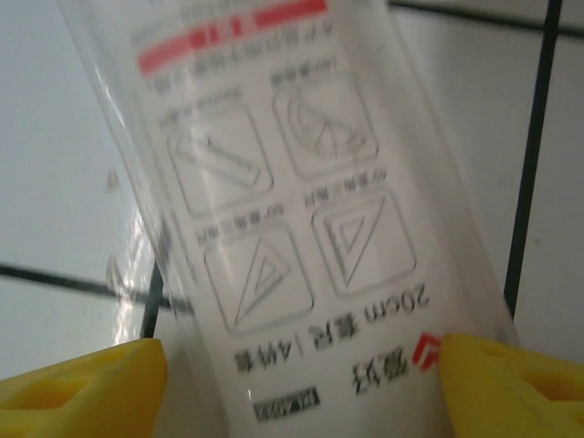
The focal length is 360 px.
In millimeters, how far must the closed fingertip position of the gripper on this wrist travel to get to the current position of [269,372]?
10

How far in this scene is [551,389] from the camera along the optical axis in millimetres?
71

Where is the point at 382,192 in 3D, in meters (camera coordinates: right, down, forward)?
(0.025, -0.009, 0.100)

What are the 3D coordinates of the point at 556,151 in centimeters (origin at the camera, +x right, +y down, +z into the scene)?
(7.6, -2.0, 10.3)

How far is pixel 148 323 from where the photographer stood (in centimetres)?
10.2

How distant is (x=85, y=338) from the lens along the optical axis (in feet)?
0.335

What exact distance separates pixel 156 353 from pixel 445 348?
2.83 inches

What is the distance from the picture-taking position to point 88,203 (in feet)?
0.342

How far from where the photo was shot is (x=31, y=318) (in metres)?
0.103

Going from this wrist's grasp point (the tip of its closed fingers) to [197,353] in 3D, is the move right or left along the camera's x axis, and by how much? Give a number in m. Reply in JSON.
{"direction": "left", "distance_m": 0.028}

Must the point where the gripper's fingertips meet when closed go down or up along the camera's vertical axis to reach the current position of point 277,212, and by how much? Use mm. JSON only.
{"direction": "up", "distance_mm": 37}

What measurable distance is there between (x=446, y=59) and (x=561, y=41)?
0.111ft

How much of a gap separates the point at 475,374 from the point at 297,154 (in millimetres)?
66

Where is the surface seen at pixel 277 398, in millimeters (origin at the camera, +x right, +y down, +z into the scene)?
(-4, 46, 95)

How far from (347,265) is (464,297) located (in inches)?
1.37

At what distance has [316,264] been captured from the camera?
96 mm

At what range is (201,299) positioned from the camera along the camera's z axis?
0.099 m

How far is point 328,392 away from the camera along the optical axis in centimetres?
9.5

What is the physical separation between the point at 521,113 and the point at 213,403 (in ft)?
0.395

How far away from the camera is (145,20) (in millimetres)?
101

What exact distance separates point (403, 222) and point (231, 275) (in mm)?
50

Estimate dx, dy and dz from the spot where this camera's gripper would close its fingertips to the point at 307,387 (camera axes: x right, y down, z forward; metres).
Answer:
(0.002, 0.009, 0.002)
